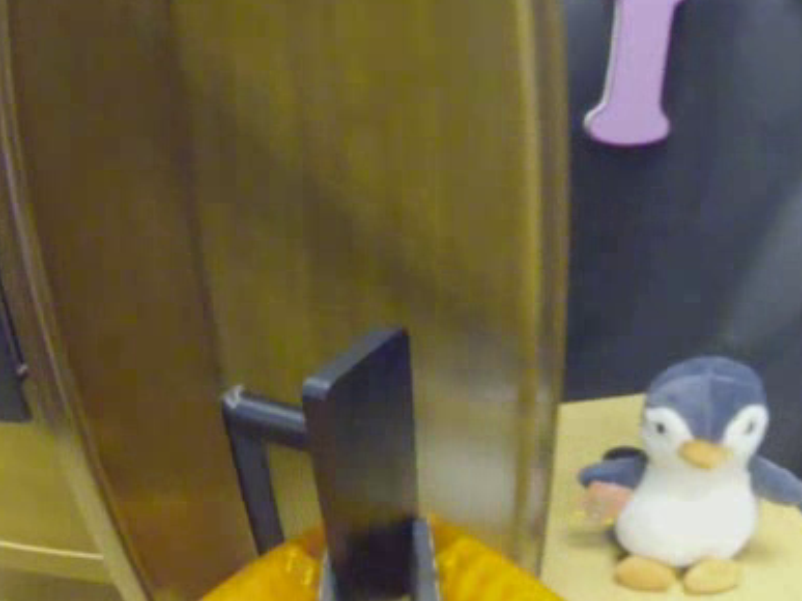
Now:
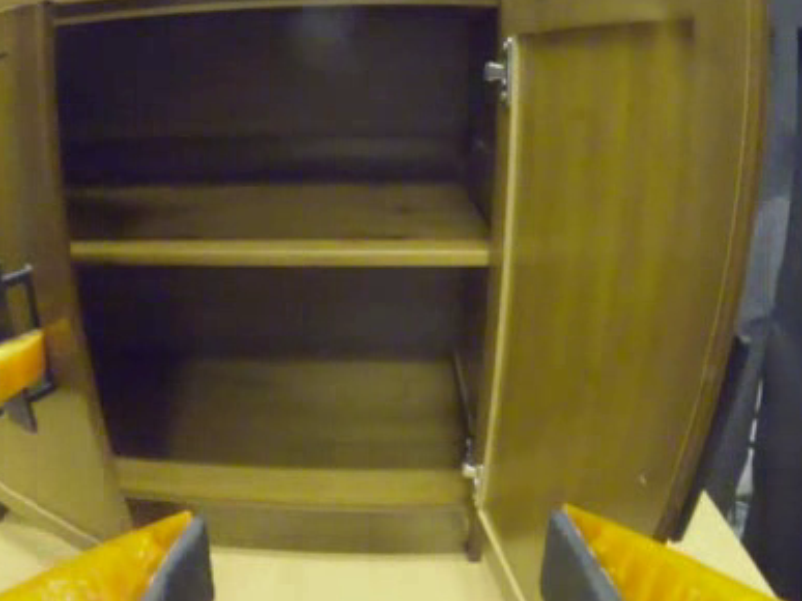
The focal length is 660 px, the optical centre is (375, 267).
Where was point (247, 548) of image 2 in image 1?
out of view
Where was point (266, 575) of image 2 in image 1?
out of view
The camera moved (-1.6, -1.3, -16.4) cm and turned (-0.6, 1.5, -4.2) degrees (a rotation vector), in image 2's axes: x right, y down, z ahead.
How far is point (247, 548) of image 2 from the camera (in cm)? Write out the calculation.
Same point in image 1: out of view, so can't triangulate
Estimated depth ≈ 63.9 cm
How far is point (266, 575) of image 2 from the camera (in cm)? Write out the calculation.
Same point in image 1: out of view, so can't triangulate
Estimated depth ≈ 59.9 cm
